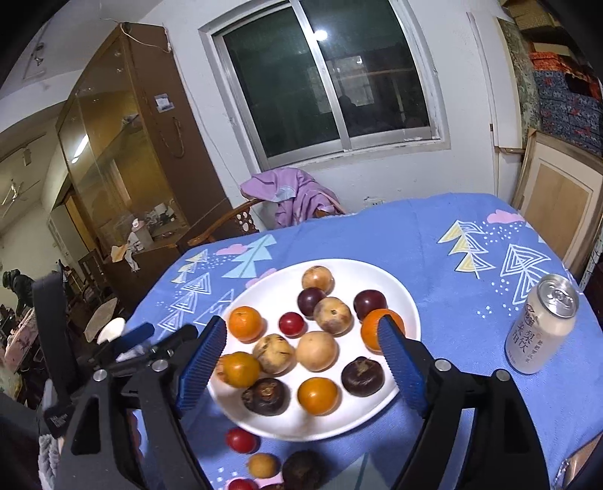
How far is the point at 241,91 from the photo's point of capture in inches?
44.57

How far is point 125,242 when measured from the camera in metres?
1.395

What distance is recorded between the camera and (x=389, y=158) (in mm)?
1103

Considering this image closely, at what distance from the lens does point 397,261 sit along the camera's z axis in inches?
13.48

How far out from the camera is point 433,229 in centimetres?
37.1

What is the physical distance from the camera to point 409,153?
1.053 metres

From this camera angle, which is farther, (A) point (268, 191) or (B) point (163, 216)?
(B) point (163, 216)

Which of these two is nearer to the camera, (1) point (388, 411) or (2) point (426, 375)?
(2) point (426, 375)

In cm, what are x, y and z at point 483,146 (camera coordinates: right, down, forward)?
(99.1, -60.8, 87.7)

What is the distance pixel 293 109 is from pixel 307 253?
1.150 m

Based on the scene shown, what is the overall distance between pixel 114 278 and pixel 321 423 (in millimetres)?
1854

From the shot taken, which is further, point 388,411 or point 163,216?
point 163,216

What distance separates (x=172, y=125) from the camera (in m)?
0.957

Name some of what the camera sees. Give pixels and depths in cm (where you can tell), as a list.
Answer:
- glass cabinet (124, 151)
- drink can (541, 324)
- white plate (369, 270): 30.5 cm

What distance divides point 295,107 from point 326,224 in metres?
1.059

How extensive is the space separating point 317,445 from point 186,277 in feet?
1.553

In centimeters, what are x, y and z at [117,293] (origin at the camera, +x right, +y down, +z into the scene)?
(-145.3, 28.7, 137.3)

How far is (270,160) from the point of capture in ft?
4.567
